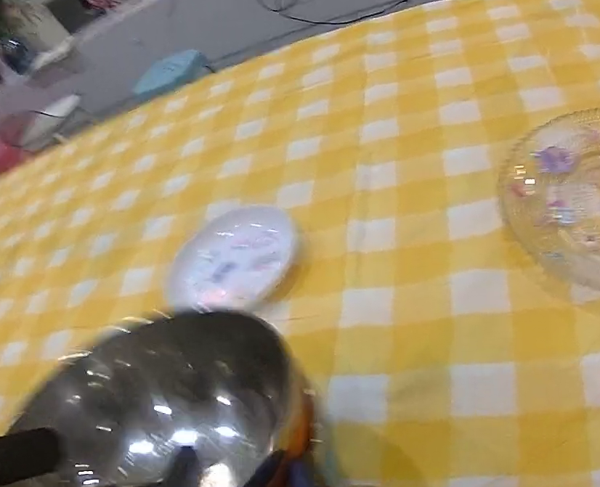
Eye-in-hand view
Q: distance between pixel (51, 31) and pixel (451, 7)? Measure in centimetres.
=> Somewhere around 197 cm.
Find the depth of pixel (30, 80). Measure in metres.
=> I'd estimate 1.97 m.
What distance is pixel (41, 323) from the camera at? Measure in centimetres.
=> Pixel (41, 323) sits about 43 cm away.
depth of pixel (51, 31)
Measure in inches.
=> 78 in, roughly.
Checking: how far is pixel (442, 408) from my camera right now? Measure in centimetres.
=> It's about 24 cm away.
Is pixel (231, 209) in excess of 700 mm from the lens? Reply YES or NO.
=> NO
